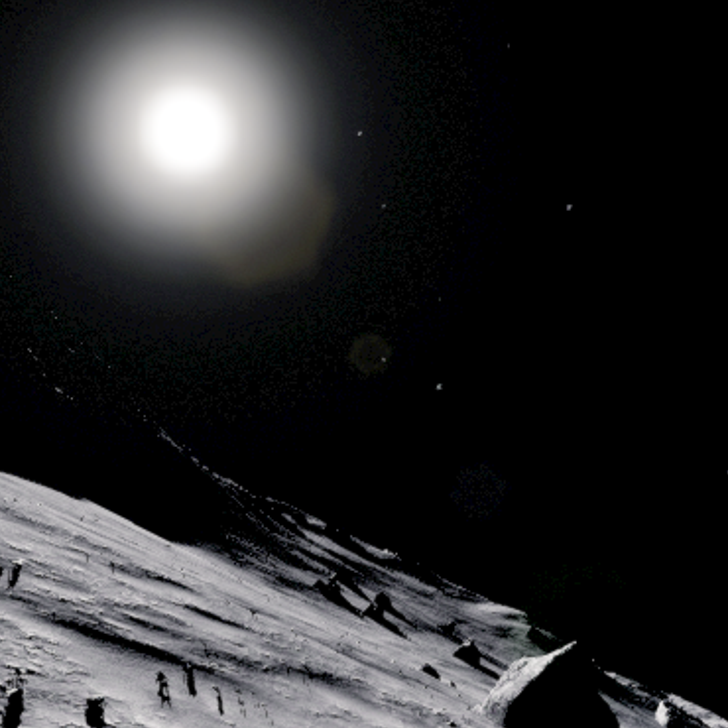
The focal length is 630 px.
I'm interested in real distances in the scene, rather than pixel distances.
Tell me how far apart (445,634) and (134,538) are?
46.2m

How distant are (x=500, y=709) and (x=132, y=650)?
17.0 feet

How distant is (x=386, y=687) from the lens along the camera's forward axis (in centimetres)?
517

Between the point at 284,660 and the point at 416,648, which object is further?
the point at 416,648

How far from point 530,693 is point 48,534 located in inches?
211

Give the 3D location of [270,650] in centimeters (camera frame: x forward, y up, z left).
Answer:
(477, -225, 70)

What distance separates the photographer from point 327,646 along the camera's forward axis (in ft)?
22.4

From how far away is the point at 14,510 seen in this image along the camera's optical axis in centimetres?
675

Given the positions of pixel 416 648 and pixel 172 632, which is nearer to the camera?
pixel 172 632

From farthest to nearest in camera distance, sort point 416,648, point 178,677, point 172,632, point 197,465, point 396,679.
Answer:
point 197,465, point 416,648, point 396,679, point 172,632, point 178,677

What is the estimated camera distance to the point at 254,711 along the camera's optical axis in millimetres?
2973

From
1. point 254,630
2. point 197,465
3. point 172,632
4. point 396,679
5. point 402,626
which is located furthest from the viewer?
point 197,465

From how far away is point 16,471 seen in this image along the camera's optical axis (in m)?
16.3

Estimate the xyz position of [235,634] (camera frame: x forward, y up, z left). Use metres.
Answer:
(4.82, -2.13, 0.98)

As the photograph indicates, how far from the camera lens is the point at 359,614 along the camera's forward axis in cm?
3694

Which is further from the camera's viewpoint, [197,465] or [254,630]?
[197,465]

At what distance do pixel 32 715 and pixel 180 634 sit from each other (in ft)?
7.35

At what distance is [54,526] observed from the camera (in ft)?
22.0

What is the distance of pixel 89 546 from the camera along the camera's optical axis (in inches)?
250

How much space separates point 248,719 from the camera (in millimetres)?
2805

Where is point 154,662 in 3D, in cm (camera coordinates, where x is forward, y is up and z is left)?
(318, -154, 105)

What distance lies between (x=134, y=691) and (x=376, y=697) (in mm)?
2585

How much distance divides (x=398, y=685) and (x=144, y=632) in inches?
120
